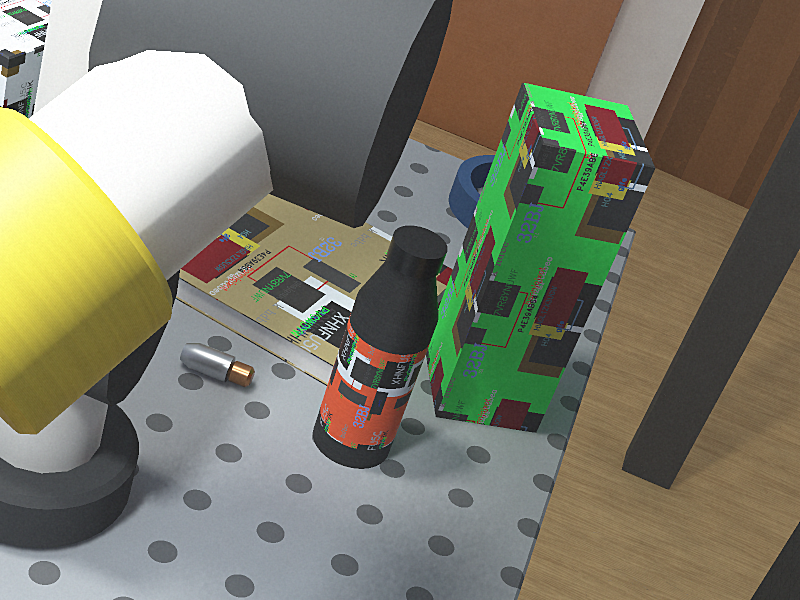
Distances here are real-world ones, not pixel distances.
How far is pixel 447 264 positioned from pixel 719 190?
94.54 inches

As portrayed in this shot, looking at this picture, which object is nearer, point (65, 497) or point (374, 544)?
point (65, 497)

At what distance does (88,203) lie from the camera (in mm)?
337

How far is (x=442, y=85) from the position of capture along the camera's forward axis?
308.8 centimetres

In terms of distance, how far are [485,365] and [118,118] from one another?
19.38 inches

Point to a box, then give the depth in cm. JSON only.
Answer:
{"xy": [535, 256], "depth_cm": 77.5}

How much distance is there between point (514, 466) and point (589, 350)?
0.496ft

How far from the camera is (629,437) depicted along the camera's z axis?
95.01 inches

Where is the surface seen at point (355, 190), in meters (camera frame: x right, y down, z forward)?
(-0.012, -0.029, 0.368)

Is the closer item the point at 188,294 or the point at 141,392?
the point at 141,392

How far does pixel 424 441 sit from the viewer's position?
2.696ft

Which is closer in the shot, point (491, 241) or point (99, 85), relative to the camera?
point (99, 85)

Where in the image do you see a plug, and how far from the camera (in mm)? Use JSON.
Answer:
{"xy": [216, 364], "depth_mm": 804}

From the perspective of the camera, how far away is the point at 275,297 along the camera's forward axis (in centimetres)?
86.7

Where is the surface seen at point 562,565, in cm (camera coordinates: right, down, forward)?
(25.0, 40.8, 210.7)

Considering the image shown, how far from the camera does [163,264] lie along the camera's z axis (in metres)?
0.364

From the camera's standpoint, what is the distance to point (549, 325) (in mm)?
806

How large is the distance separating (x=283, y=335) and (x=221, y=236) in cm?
10.3

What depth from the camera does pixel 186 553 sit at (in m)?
0.700
